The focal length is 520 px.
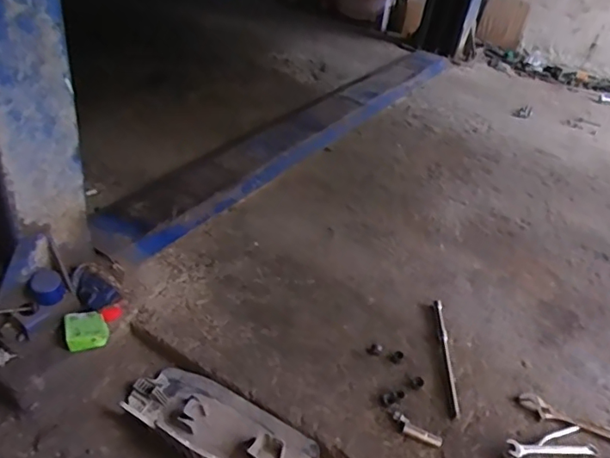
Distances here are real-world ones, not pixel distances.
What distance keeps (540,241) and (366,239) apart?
65.2 centimetres

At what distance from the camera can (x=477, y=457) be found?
1.088 metres

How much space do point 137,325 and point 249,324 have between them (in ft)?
0.919

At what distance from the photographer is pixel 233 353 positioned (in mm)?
1252

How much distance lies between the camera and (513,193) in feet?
6.974

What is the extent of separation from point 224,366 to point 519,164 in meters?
1.720

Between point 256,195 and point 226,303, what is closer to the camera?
point 226,303

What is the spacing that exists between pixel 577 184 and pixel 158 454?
2007 mm

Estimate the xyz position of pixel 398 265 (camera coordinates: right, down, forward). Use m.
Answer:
(0.286, 0.112, 1.600)

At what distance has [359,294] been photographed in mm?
1480

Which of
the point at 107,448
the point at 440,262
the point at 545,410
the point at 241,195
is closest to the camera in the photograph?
the point at 107,448

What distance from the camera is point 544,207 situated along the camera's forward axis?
6.795 ft

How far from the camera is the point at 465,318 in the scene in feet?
4.753

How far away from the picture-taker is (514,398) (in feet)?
4.083

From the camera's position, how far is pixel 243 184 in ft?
6.206

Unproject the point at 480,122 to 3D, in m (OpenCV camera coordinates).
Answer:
(0.931, -0.564, 2.795)

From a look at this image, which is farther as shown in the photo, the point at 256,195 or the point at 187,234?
the point at 256,195

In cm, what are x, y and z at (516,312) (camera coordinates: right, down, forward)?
(60.8, 23.9, 151.8)

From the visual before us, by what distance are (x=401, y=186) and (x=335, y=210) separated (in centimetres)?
36.1

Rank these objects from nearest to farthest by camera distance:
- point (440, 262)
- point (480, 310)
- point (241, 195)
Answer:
1. point (480, 310)
2. point (440, 262)
3. point (241, 195)

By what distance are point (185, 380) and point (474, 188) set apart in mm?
1429

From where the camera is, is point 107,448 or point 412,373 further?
point 412,373

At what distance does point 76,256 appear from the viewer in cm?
125.5
